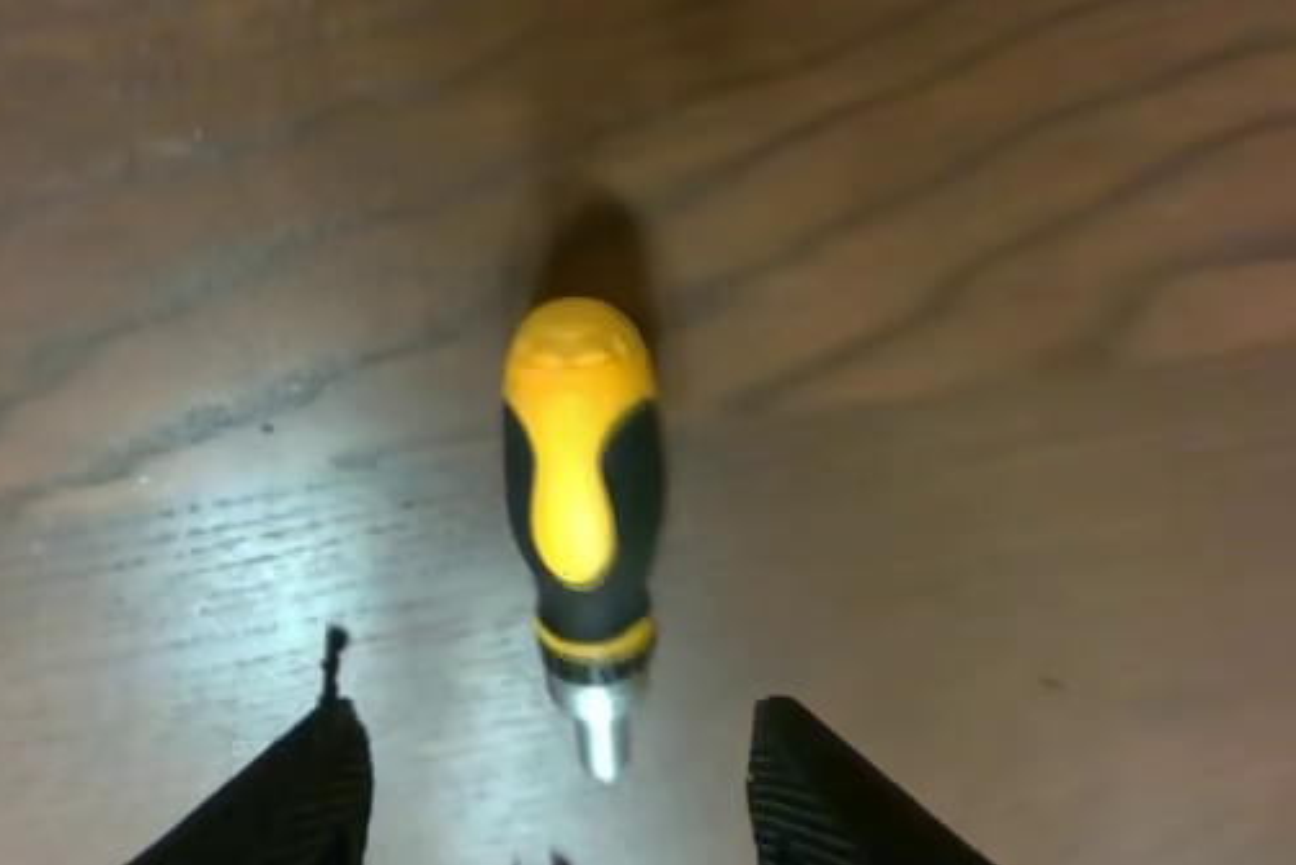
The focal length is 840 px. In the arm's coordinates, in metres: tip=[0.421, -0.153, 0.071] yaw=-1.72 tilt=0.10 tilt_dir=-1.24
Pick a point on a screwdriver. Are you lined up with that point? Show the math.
Screwdriver: pixel (584, 515)
Going straight down, the gripper lands at: (527, 538)
Offset right in the picture ≈ 0.009 m
Offset up in the picture ≈ 0.006 m
Picture right, in the arm's axes = (cos(yaw), sin(yaw)) = (cos(-1.72), sin(-1.72)) = (-0.149, -0.989)
Picture up, in the arm's axes = (-sin(yaw), cos(yaw)) = (0.989, -0.149)
Move = offset right × picture right + offset up × picture up = 0.009 × (-0.149, -0.989) + 0.006 × (0.989, -0.149) = (0.005, -0.010) m
Goal = tip + move = (0.421, -0.153) + (0.005, -0.010) = (0.426, -0.163) m
Length of the move = √(0.005² + (-0.010)²) = 0.011 m
Lined up (within 0.02 m)? 0.011 < 0.02, so yes
